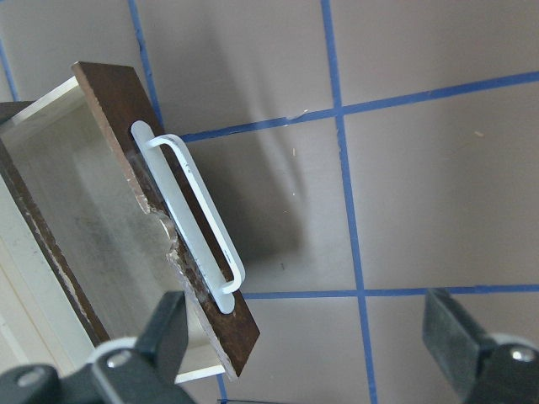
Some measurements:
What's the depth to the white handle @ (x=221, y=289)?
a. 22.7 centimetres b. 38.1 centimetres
b.
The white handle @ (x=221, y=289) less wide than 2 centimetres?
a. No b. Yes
a.
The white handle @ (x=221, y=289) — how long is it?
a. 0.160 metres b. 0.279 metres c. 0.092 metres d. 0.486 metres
a.
